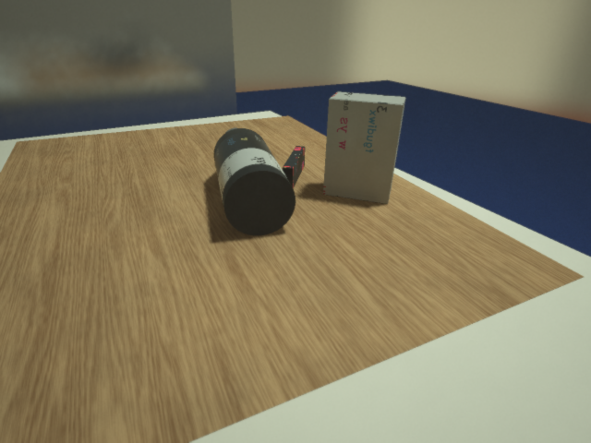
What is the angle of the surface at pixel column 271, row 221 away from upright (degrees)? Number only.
0
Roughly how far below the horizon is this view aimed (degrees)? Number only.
29
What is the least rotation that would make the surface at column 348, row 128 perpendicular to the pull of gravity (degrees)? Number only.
90
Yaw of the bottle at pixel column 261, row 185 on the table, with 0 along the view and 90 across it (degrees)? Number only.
15
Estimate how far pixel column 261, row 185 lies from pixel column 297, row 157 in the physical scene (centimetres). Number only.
12.8
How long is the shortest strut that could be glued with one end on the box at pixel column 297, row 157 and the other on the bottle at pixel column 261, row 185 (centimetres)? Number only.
0.9
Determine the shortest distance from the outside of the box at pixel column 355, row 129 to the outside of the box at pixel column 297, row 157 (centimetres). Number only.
3.3
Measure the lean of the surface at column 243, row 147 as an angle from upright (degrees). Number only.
81
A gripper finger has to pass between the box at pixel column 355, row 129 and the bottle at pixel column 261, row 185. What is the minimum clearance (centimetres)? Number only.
4.7
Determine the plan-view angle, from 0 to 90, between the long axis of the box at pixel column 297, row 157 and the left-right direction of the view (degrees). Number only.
79
